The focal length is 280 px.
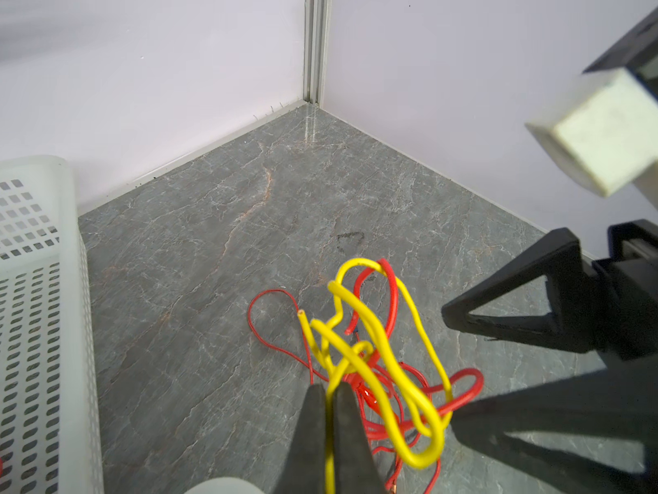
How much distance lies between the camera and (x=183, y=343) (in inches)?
11.44

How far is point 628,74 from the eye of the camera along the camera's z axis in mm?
74

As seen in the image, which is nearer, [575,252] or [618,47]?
[618,47]

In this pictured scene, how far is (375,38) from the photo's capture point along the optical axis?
51.0 centimetres

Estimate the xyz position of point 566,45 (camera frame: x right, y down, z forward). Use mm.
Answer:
(312, -248, 366)

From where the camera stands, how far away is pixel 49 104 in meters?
0.325

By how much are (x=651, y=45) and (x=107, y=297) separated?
42.3cm

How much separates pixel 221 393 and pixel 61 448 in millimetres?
128

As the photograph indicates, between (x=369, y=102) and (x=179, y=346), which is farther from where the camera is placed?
(x=369, y=102)

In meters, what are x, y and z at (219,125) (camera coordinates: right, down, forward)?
(-0.208, -0.217, 0.519)

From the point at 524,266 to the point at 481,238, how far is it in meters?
0.304

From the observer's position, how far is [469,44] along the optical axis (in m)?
0.429

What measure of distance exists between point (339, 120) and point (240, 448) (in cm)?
54.4

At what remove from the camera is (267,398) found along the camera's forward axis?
269mm

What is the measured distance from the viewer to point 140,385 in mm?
264

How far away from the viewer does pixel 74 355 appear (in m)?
0.178

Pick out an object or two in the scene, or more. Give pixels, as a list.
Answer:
- yellow cable (376, 342)
- thick red cable (464, 399)

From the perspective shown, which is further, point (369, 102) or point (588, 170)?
point (369, 102)
